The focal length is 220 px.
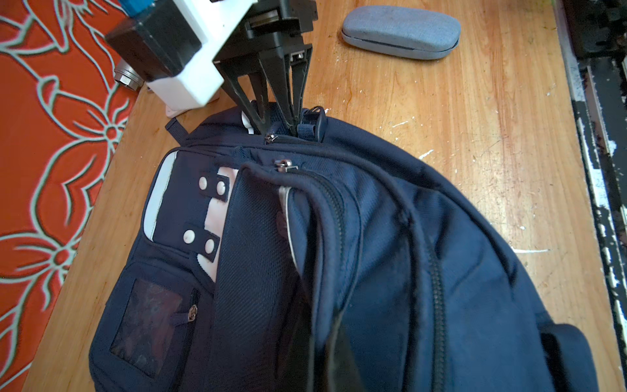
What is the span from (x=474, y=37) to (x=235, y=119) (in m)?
0.336

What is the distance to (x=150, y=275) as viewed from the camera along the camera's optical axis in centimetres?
26.9

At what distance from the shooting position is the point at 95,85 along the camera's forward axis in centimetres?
42.9

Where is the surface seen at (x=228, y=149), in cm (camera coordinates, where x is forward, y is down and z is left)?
(24.1, -4.0, 9.8)

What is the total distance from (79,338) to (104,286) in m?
0.071

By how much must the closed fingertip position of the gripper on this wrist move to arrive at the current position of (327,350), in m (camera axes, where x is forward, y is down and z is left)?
(-0.027, -0.004, -0.004)

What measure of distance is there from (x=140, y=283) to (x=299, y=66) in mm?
303

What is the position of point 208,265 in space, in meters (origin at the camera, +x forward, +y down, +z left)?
(0.236, 0.078, 0.118)

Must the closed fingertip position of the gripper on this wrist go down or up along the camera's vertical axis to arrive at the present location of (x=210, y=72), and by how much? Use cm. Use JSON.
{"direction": "up", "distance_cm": 11.7}

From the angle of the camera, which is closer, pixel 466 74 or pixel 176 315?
pixel 176 315

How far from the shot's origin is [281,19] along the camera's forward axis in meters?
0.163

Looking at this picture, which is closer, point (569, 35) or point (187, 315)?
point (187, 315)

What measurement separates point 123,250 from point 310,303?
421 millimetres

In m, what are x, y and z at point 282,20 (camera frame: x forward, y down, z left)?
(0.164, -0.118, 0.027)

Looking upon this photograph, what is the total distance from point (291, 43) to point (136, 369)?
13.69 inches

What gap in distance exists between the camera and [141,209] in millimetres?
373

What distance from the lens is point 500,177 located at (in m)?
0.244

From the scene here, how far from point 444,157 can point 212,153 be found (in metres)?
0.274

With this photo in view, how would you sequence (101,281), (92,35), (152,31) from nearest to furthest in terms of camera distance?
(152,31)
(101,281)
(92,35)

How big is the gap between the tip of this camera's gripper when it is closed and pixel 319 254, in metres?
0.028

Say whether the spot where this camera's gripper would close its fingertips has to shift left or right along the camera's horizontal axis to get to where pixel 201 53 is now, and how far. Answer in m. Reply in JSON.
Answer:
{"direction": "left", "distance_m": 0.067}

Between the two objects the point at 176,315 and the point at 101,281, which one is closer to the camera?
the point at 176,315

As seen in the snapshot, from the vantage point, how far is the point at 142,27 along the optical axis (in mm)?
102

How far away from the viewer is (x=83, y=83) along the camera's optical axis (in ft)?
1.351

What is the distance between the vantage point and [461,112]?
0.275m

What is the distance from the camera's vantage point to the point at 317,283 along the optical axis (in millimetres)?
82

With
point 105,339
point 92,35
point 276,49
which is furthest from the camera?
point 92,35
